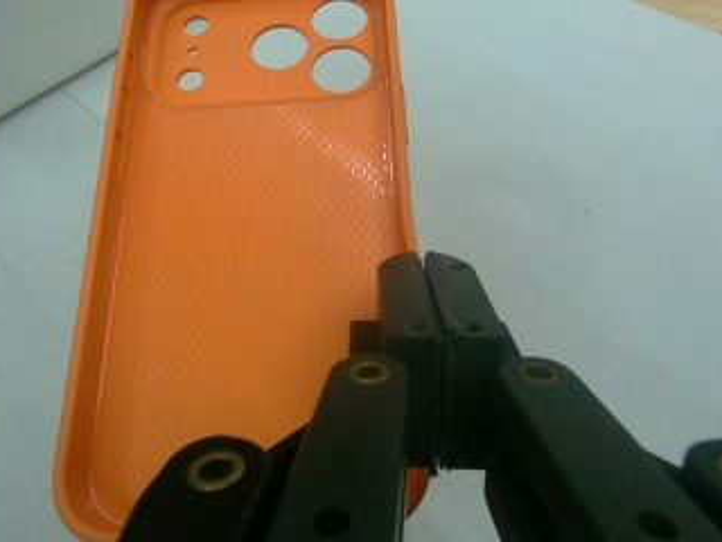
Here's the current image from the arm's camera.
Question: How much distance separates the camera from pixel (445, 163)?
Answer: 271 millimetres.

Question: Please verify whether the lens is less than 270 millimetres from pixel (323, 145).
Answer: Yep.

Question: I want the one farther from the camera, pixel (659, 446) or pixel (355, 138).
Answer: Pixel (659, 446).

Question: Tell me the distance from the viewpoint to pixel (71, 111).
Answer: 318 millimetres.

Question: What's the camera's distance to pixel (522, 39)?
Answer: 317 millimetres.

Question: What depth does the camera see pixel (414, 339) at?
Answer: 72 millimetres.

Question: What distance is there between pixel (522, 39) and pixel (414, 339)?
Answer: 310 millimetres.

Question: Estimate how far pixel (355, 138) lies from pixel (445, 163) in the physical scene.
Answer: 131 millimetres.

